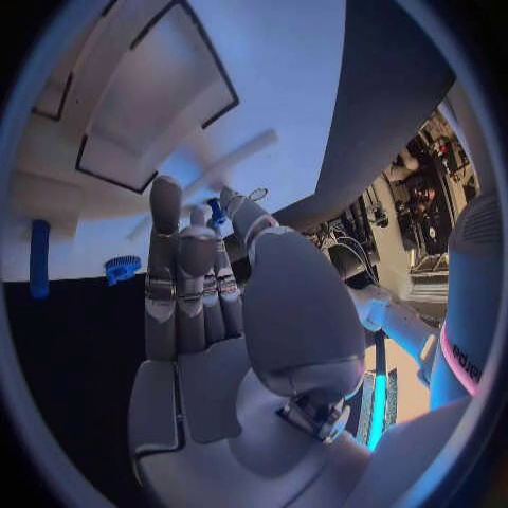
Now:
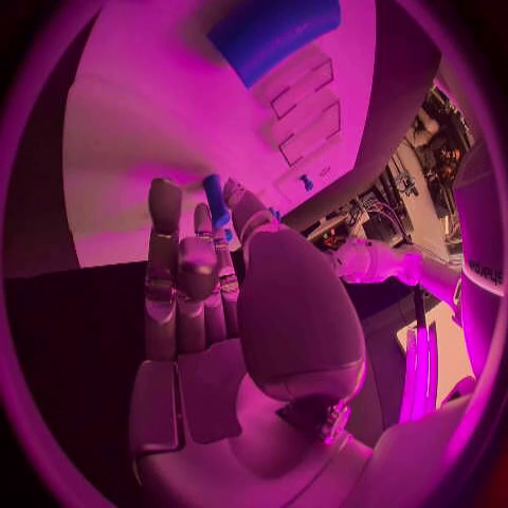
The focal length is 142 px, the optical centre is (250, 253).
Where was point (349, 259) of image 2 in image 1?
hidden
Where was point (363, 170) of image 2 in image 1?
[330, 197]
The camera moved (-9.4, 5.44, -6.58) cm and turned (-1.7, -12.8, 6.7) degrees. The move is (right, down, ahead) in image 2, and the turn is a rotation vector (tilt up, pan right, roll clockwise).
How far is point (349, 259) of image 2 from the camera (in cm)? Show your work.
Same point in image 1: hidden, so can't triangulate
Estimated depth ≈ 34.7 cm
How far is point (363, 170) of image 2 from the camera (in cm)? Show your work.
Same point in image 1: (330, 197)
Lens distortion: too large to triangulate
Estimated depth ≈ 31.4 cm
